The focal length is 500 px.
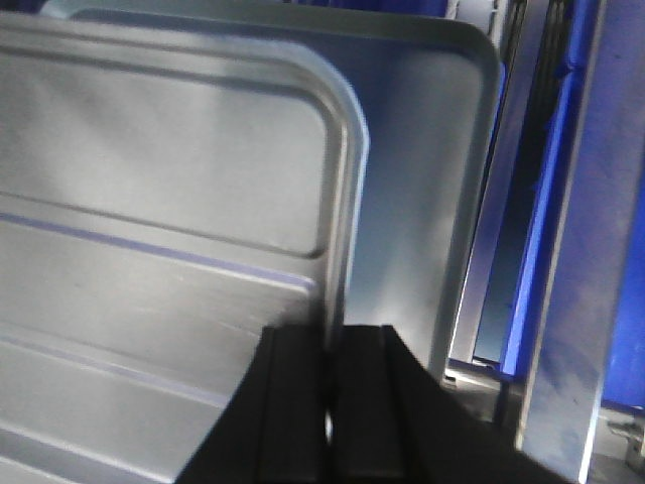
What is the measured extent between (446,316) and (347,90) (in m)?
0.188

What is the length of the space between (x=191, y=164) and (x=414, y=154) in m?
0.214

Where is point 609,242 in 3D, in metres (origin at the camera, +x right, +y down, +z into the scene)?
(0.130, 0.008, 0.228)

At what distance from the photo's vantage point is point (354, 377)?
0.089m

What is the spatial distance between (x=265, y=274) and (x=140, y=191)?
0.135 ft

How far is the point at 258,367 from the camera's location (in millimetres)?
93

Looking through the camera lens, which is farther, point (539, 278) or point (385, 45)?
point (385, 45)

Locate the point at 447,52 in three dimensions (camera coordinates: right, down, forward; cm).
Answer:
(8.1, -11.0, 32.1)

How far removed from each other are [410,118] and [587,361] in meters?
0.172

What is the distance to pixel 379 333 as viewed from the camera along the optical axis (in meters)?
0.105

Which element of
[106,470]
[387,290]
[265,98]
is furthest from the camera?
[387,290]

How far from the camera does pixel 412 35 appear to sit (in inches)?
12.77

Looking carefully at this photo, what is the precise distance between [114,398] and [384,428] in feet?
0.340

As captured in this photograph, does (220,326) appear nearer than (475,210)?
Yes

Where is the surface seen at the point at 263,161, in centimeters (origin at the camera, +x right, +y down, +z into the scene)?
(-1.4, -1.5, 12.1)

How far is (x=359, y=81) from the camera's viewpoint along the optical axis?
33.0cm

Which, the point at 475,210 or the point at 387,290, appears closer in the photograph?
the point at 475,210

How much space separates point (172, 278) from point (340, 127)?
0.202ft

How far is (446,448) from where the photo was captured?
0.216ft

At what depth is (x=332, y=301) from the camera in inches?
4.43

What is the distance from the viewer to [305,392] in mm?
83

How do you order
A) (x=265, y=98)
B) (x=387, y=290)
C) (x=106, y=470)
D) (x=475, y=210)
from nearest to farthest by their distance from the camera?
1. (x=265, y=98)
2. (x=106, y=470)
3. (x=475, y=210)
4. (x=387, y=290)

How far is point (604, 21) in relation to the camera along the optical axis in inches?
9.77
